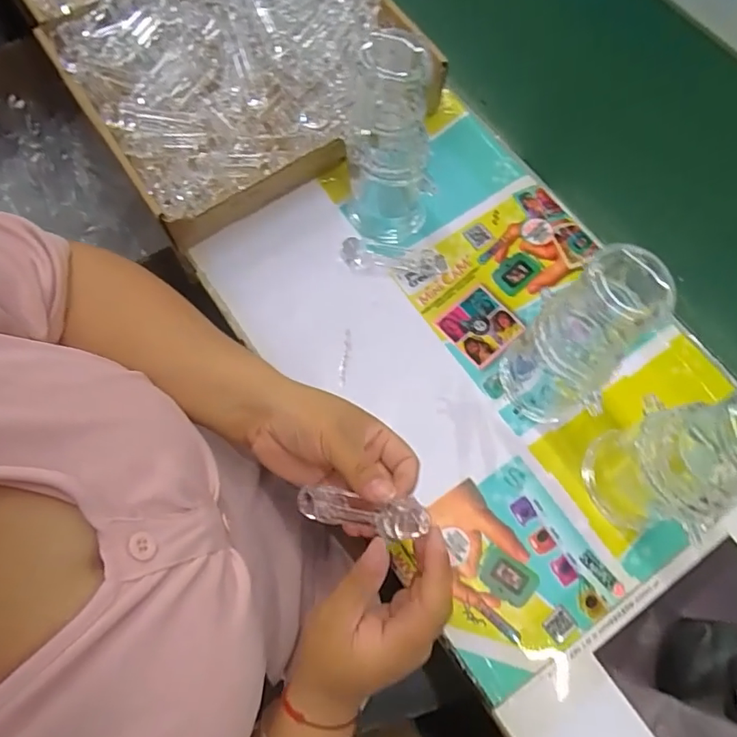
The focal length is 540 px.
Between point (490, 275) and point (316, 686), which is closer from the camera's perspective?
point (316, 686)

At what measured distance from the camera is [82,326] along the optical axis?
0.368 m

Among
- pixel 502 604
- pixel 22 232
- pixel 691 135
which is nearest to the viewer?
pixel 22 232

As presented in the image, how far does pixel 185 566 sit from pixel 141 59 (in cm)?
48.2

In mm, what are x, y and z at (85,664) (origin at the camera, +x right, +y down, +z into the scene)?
(-123, 129, 233)

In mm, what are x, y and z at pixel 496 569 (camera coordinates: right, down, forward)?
(100, 158, 420)

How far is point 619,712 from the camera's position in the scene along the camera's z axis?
384 mm

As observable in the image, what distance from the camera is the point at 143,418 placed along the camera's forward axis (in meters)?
0.318

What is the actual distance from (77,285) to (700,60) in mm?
799

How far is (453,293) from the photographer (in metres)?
0.498

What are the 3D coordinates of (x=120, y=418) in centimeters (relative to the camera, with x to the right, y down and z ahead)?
(-13.9, 2.8, 30.0)

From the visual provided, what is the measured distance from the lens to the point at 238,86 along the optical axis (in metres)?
0.533

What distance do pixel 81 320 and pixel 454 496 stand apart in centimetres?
30.8

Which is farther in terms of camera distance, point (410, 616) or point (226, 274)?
point (226, 274)

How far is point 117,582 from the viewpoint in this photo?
0.263 m

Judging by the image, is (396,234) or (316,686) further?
(396,234)

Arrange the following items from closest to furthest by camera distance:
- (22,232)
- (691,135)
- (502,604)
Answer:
(22,232), (502,604), (691,135)

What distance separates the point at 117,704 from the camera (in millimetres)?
236

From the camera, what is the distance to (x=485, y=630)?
0.406 m

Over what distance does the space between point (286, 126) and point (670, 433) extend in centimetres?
43.0

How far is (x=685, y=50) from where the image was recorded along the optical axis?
0.706m

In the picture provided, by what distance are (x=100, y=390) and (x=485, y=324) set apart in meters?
0.323

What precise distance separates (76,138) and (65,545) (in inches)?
26.18
